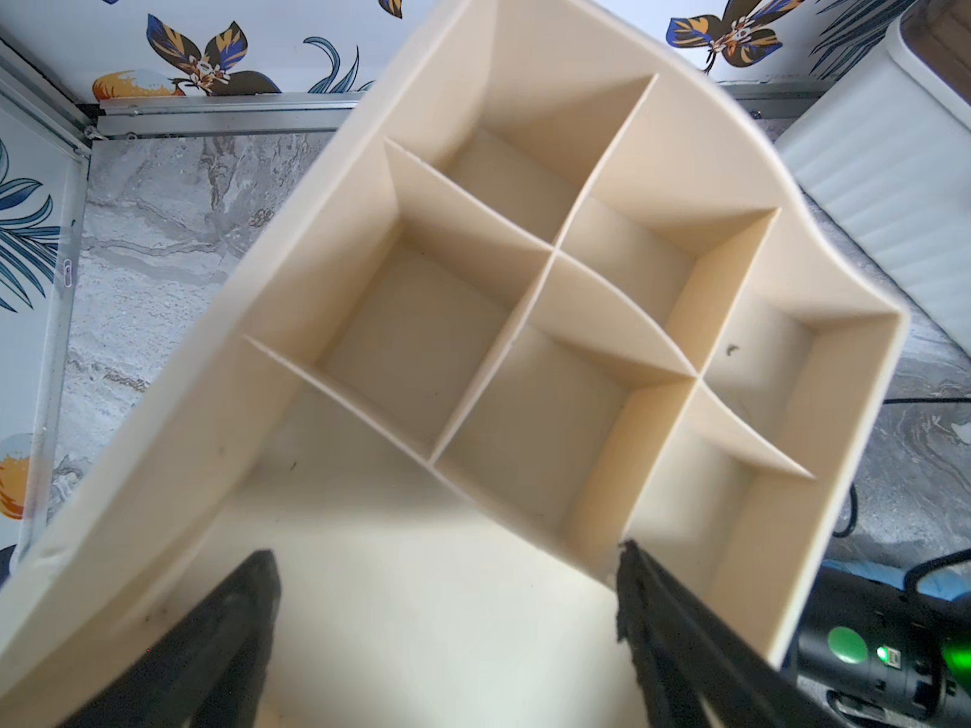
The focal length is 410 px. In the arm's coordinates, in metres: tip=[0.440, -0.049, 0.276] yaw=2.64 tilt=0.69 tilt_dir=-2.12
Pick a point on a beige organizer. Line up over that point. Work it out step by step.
Beige organizer: pixel (543, 276)
Going straight down, the gripper lands at: (447, 541)
Error right in the picture ≈ 0.024 m
Error up in the picture ≈ 0.069 m
Picture right, in the arm's axes = (cos(yaw), sin(yaw)) = (cos(2.64), sin(2.64)) = (-0.877, 0.481)
Picture up, in the arm's axes = (-sin(yaw), cos(yaw)) = (-0.481, -0.877)
Move = error right × picture right + error up × picture up = 0.024 × (-0.877, 0.481) + 0.069 × (-0.481, -0.877) = (-0.054, -0.049) m
Goal = tip + move = (0.440, -0.049) + (-0.054, -0.049) = (0.386, -0.098) m
Length of the move = √((-0.054)² + (-0.049)²) = 0.073 m
Lined up already (within 0.02 m)? 0.073 ≥ 0.02, so no
